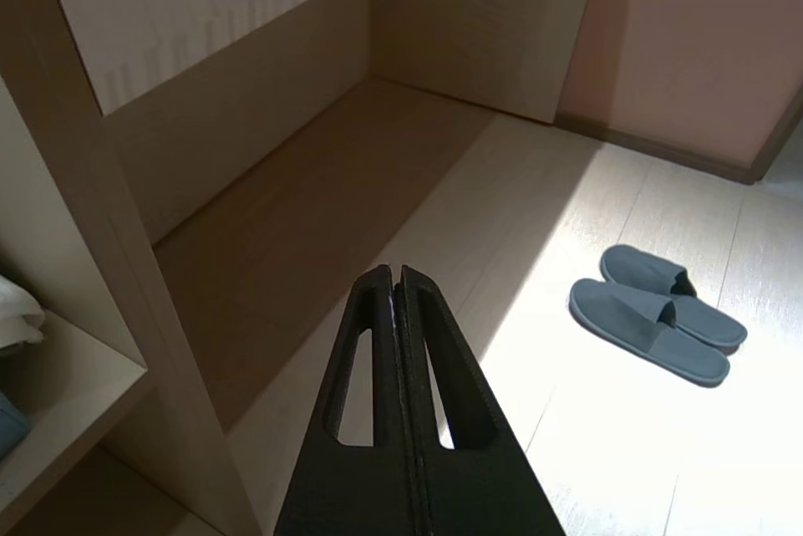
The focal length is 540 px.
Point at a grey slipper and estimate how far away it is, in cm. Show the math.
Pixel: (628, 314)
Edges: (638, 355), (666, 296)
Size in pixels = sqrt((666 - 638)^2 + (355 - 296)^2) = 65 px
Actual size ≈ 10.6 cm
Distance from the camera = focal length * actual size / size in pixels = 540 * 10.6 / 65 = 88.1 cm
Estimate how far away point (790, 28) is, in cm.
100.6
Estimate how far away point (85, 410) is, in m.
0.355
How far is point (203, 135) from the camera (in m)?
1.077
